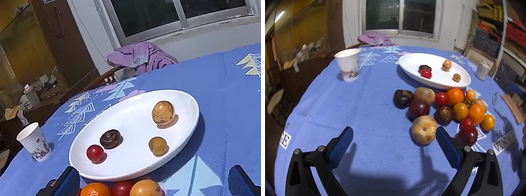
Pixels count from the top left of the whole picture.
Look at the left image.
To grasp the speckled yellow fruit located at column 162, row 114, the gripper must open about 4.1 cm.
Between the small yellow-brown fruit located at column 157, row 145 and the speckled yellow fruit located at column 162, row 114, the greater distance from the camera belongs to the speckled yellow fruit.
